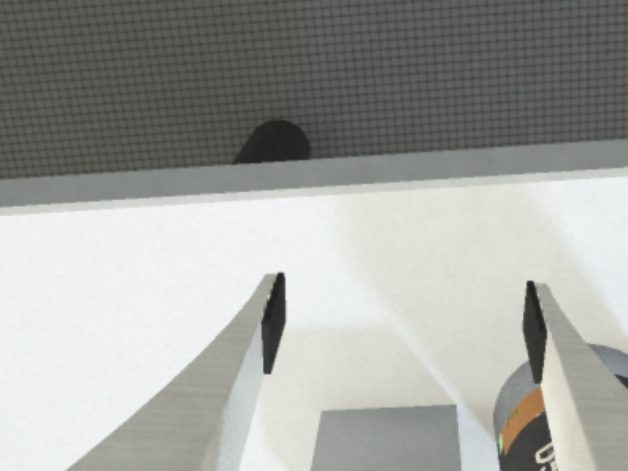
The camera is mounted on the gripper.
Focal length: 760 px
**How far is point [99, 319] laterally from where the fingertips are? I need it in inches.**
left: 3.7 inches

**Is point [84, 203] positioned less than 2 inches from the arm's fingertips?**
nope

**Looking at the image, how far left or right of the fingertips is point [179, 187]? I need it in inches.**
left: 2.7 inches

